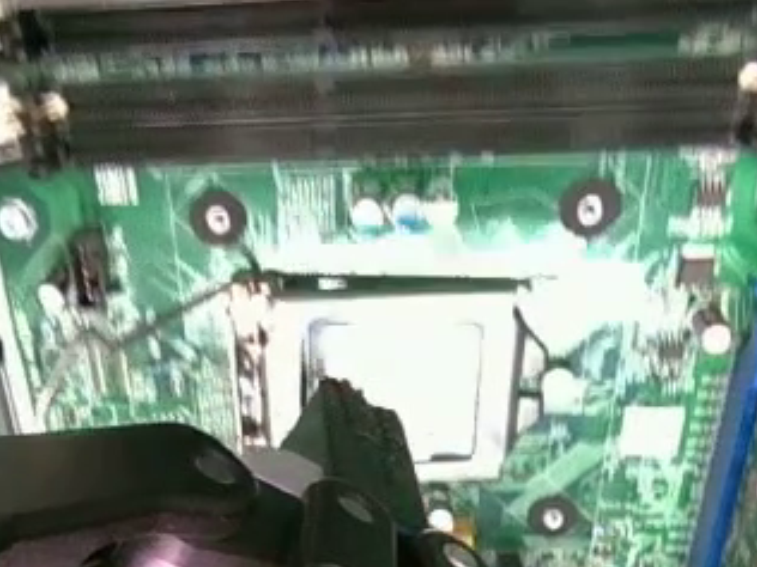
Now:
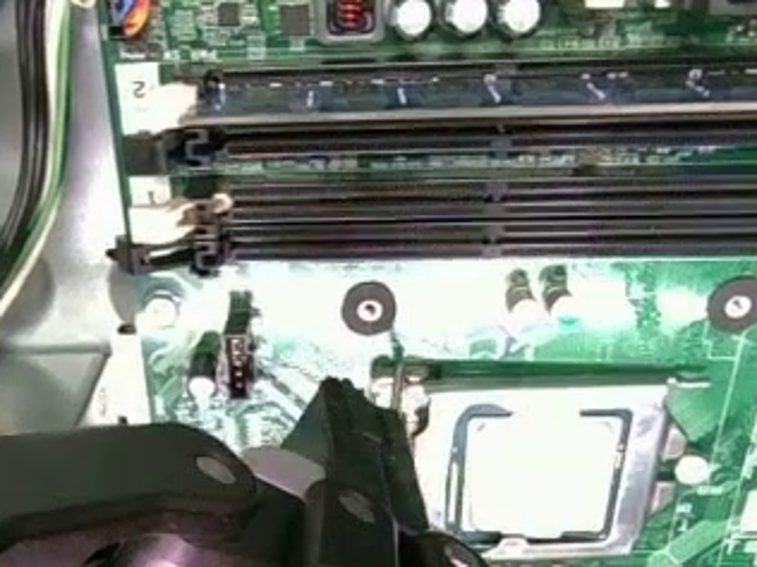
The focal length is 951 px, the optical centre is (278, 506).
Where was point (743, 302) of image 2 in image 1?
[596, 206]
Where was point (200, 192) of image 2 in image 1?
[31, 94]
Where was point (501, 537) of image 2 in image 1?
hidden
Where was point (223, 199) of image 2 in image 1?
[59, 103]
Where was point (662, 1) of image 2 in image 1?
out of view
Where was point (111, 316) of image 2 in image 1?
out of view
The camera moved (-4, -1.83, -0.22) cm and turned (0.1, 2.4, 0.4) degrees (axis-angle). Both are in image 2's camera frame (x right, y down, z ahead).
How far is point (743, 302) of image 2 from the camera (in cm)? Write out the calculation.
In image 1: (596, 206)
Lens distortion: small
With the camera's turn undone = (596, 206) rotated by (-0.1, -2.4, -0.4) degrees = (550, 210)
Parallax in x = 550 − 743 = -193 px
Pixels from centre = 550 − 278 = 272 px
Depth = (focal length × move right − pixels from centre × move ahead) ÷ parallax = (951 × (-4) − 272 × (-0.22)) ÷ (-193) = (-3804 − (-59.84)) ÷ (-193) = -3744.16 ÷ (-193) = 19.4 cm
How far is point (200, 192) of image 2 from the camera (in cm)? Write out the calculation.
In image 1: (31, 94)
Lens distortion: small
With the camera's turn undone = (31, 94) rotated by (-0.1, -2.4, -0.4) degrees = (-15, 93)
Parallax in x = -15 − 200 = -215 px
Pixels from centre = -15 − 278 = -293 px
Depth = (focal length × move right − pixels from centre × move ahead) ÷ parallax = (951 × (-4) − (-293) × (-0.22)) ÷ (-215) = (-3804 − 64.46) ÷ (-215) = -3868.46 ÷ (-215) = 18.0 cm
